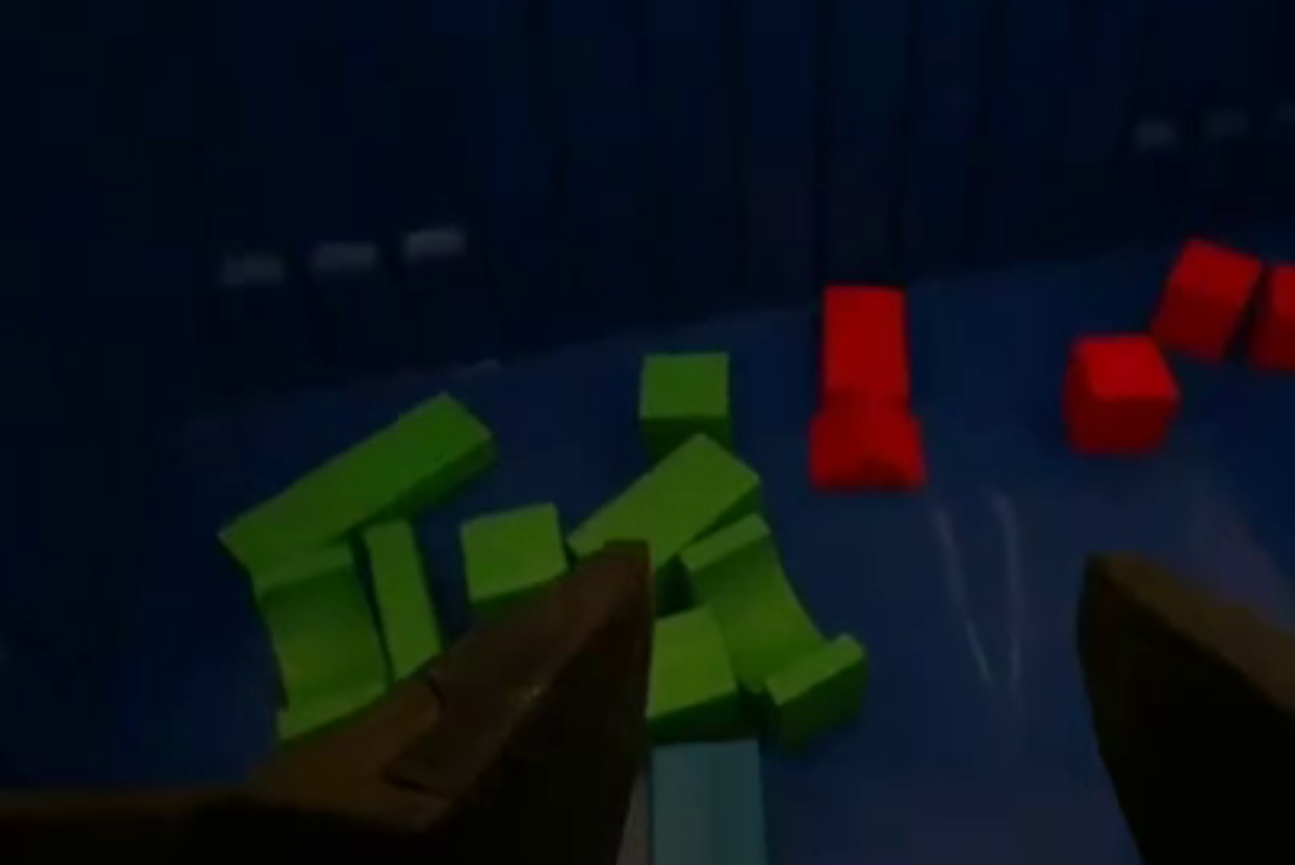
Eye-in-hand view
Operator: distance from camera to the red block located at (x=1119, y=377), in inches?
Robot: 14.6 in
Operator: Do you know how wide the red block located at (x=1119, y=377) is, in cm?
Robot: 3.9 cm
